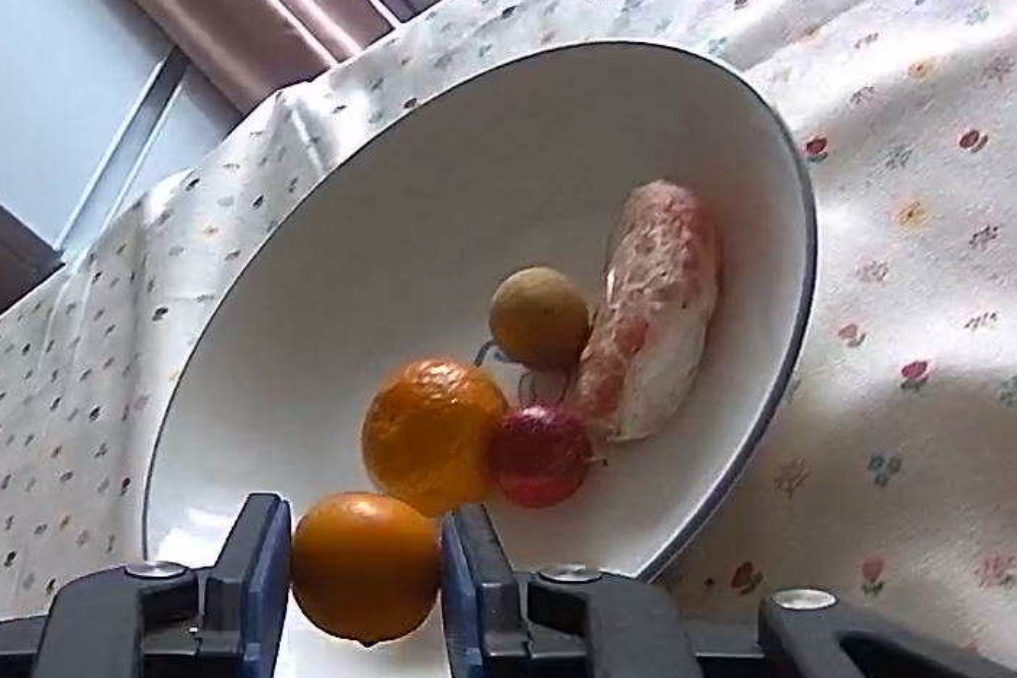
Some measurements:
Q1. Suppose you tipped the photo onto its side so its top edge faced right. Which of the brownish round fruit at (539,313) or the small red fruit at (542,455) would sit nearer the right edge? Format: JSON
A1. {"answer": "the brownish round fruit"}

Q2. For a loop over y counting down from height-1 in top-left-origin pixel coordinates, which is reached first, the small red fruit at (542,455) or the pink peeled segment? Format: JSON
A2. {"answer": "the small red fruit"}

